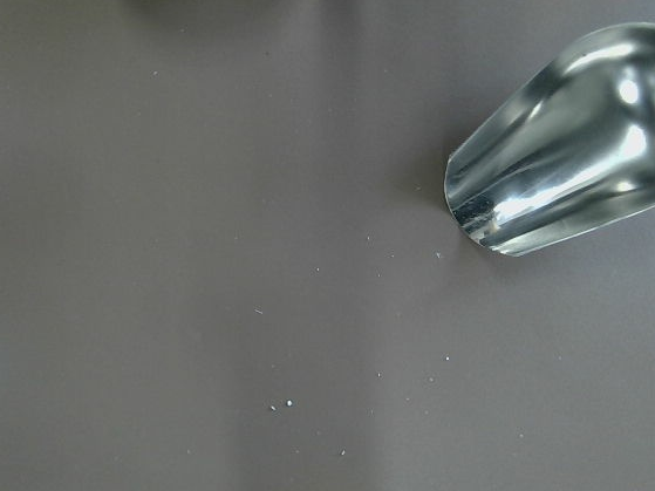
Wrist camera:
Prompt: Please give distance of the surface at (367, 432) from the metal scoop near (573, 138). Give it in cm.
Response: 20.8

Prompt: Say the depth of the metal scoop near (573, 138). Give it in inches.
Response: 11.5

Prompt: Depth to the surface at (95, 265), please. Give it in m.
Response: 0.361

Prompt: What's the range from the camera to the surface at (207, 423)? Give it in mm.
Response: 349

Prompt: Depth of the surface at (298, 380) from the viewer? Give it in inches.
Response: 13.5

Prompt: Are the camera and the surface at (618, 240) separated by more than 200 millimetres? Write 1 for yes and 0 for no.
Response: 1

